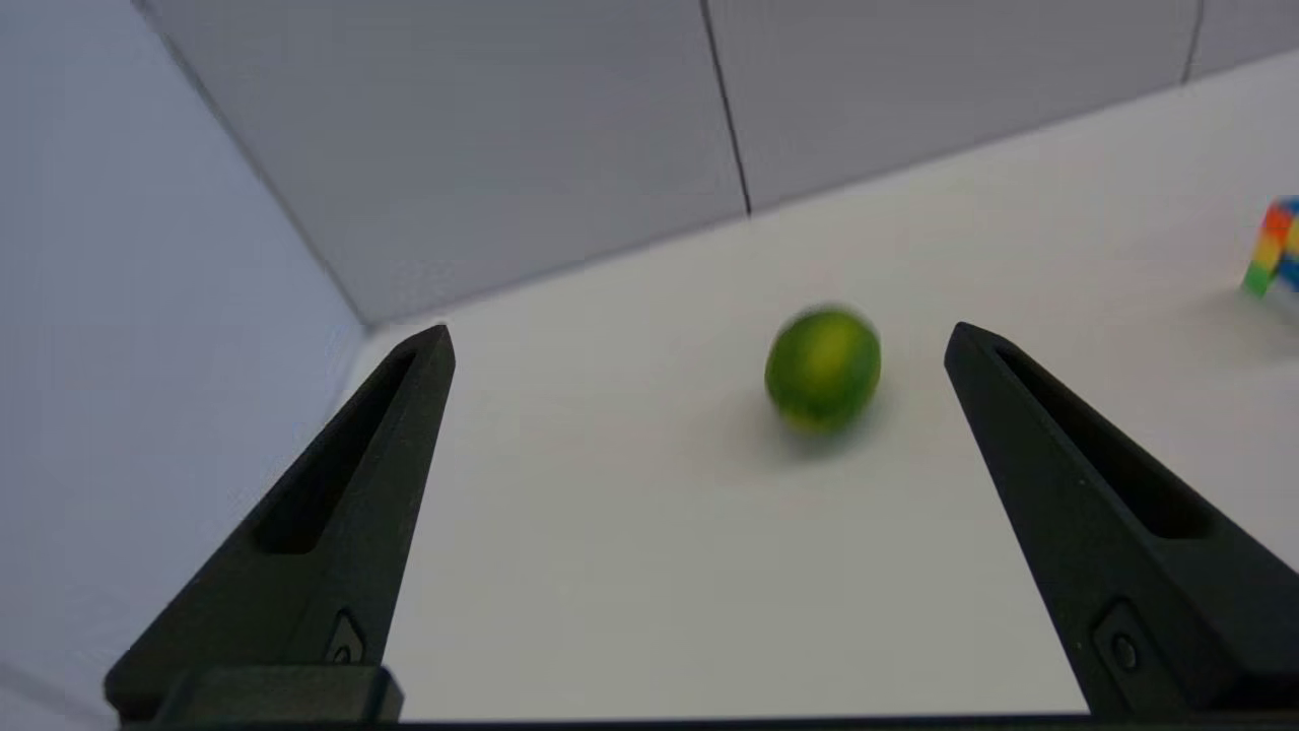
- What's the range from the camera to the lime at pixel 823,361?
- 36.2 cm
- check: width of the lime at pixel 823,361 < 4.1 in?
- yes
